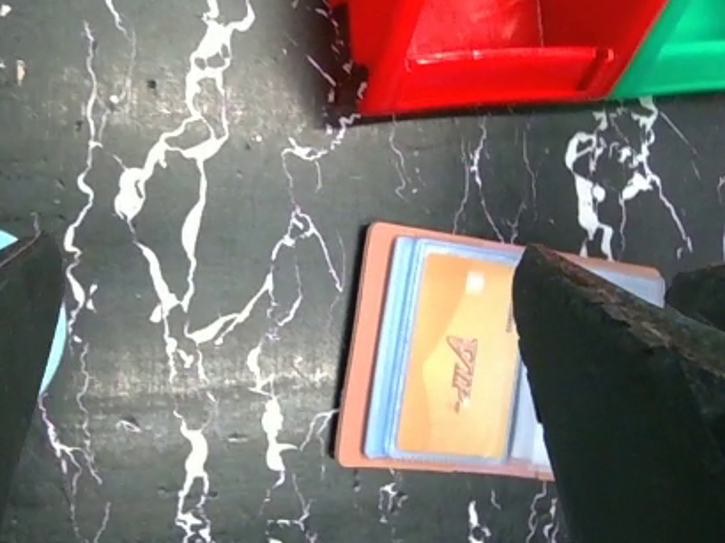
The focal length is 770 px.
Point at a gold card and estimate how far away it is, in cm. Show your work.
Pixel: (465, 354)
Edge pixels: (451, 453), (478, 259)
Span in the image = sqrt((478 - 451)^2 + (453 - 259)^2) = 196 px
True span: about 8.5 cm
Depth = focal length * true span / span in the image = 770 * 8.5 / 196 = 33.4 cm
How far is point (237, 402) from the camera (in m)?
0.315
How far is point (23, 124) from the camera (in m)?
0.295
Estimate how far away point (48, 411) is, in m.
0.292
